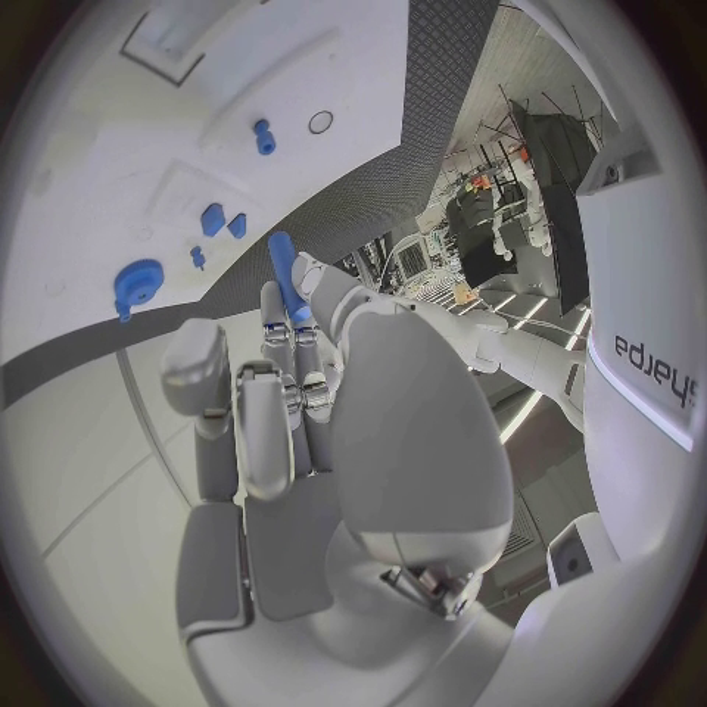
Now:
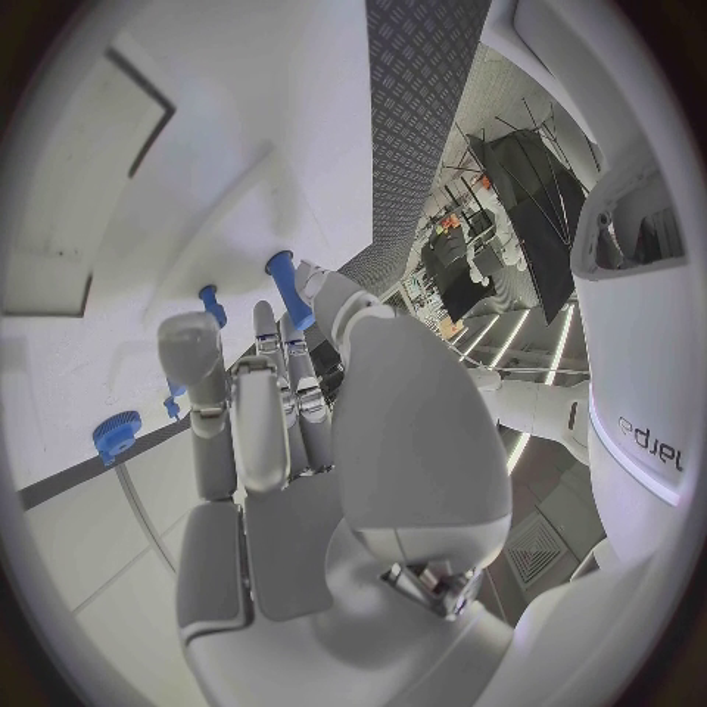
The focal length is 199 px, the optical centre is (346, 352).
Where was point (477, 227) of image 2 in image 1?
[508, 197]
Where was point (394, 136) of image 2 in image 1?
[425, 46]
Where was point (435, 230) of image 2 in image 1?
[464, 187]
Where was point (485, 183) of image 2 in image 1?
[523, 155]
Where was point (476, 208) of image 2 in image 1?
[510, 177]
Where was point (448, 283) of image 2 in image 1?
[470, 248]
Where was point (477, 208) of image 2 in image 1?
[511, 177]
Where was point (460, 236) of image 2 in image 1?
[489, 200]
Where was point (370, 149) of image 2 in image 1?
[405, 50]
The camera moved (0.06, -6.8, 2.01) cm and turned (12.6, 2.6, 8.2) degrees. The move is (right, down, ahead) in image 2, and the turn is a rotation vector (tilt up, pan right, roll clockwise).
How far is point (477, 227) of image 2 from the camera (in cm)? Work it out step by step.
Match in image 1: (508, 197)
Lens distortion: too large to triangulate
Estimated depth ≈ 169.6 cm
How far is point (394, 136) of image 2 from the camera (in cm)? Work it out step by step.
Match in image 1: (425, 46)
Lens distortion: too large to triangulate
Estimated depth ≈ 9.9 cm
